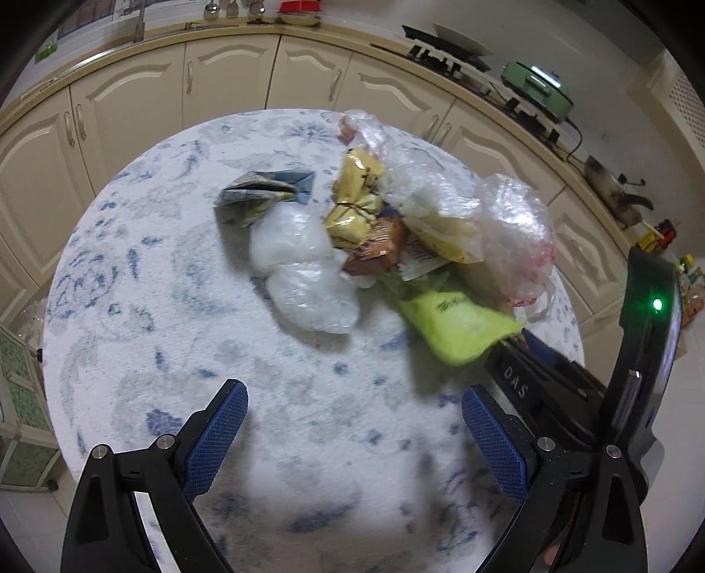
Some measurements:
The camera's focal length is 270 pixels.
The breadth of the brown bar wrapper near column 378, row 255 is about 23 mm.
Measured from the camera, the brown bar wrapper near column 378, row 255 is 149 mm away.
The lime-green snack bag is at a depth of 149 mm.
